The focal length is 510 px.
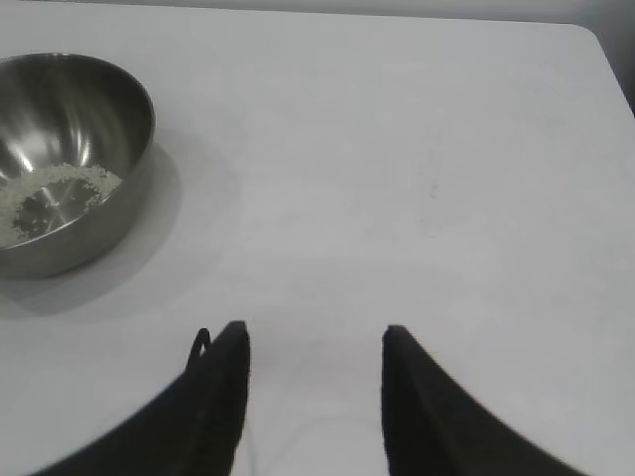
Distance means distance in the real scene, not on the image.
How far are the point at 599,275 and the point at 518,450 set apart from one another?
0.340m

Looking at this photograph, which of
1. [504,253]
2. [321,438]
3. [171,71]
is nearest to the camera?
[321,438]

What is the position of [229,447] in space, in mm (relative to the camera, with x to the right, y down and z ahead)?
(-18, 43, 100)

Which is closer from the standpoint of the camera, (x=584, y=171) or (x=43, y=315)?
(x=43, y=315)

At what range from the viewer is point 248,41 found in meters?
0.555

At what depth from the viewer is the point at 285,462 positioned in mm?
288

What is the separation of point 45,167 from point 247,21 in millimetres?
283

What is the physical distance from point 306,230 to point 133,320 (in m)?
0.138

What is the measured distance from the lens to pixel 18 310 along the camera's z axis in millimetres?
347

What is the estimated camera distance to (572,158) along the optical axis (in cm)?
44.3

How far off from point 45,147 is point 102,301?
0.153m

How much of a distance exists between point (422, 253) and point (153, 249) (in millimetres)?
200

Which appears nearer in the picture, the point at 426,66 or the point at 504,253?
the point at 504,253

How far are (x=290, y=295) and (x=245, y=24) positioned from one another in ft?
1.178

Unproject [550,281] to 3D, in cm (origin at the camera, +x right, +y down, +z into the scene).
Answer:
(16.3, 3.9, 36.4)

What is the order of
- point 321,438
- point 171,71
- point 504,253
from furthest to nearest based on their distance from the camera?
point 171,71 > point 504,253 > point 321,438

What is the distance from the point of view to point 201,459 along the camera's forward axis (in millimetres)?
73

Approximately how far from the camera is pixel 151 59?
1.741 feet

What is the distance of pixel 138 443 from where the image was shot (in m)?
0.071

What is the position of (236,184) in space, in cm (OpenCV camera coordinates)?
(-7.0, -3.5, 42.1)

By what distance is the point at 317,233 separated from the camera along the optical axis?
39.0cm

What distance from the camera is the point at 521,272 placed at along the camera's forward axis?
36.9cm

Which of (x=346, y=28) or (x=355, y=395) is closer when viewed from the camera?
(x=355, y=395)
